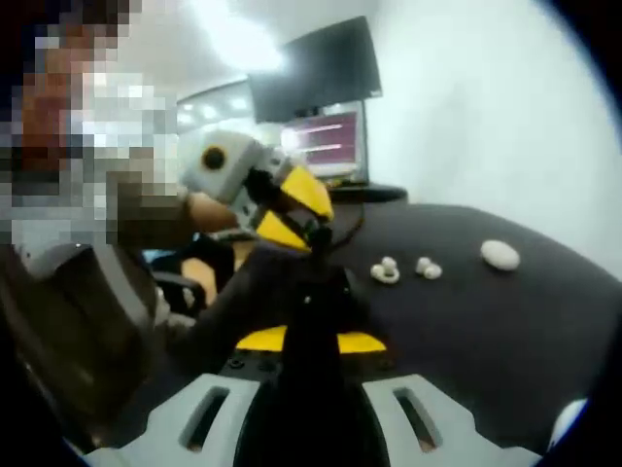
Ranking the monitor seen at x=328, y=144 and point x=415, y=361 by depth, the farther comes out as the monitor seen at x=328, y=144.
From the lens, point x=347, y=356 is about 8.0 cm away.
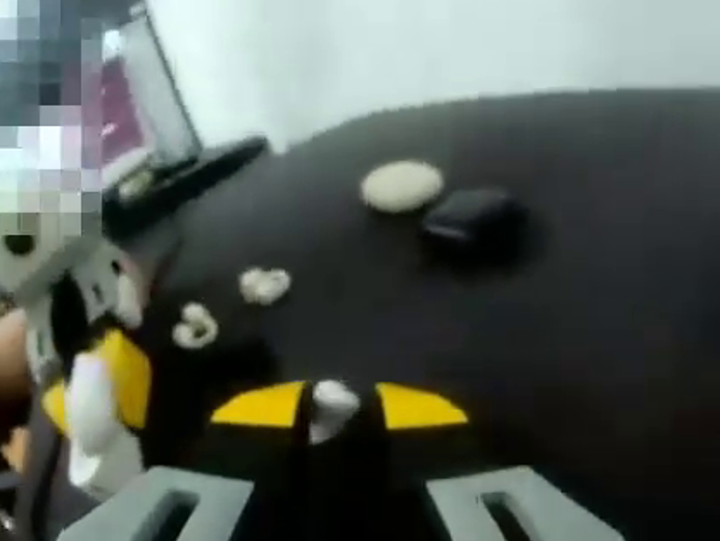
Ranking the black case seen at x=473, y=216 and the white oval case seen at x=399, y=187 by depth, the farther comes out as the white oval case.
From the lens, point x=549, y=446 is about 8.7 cm away.
